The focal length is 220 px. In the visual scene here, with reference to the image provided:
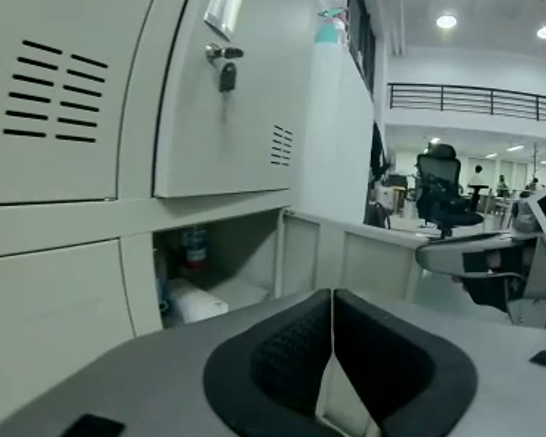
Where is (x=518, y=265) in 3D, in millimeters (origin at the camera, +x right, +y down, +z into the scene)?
(202, 51, 118)

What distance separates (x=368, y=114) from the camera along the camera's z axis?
689mm

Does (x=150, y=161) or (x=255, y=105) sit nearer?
(x=150, y=161)

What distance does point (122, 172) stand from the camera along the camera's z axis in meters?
0.173

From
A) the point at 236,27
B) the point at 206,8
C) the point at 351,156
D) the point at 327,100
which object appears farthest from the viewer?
the point at 351,156

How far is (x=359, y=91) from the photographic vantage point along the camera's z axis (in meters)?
0.545

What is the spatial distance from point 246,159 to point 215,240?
34.3 cm

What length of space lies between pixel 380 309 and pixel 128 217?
0.654 feet

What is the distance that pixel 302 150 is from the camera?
42.8cm

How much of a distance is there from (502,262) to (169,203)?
313mm

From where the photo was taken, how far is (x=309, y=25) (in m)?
0.343

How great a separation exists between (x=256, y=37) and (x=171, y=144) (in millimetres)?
188

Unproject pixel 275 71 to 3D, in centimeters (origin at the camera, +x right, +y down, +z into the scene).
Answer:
(-0.5, -22.0, 29.5)

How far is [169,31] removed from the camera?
16.3 cm

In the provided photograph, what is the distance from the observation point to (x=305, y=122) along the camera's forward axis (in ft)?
1.365

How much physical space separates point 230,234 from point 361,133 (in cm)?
48.9

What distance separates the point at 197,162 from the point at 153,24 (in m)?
0.135

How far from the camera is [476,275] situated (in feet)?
0.493

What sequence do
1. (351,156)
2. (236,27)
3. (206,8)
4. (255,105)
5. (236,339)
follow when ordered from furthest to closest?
(351,156) > (255,105) > (236,27) > (206,8) > (236,339)

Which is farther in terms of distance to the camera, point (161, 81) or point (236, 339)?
point (161, 81)

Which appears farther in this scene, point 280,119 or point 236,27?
point 280,119

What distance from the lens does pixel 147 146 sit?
0.186 m

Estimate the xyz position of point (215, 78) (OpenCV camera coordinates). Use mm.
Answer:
(-65, -140, 206)
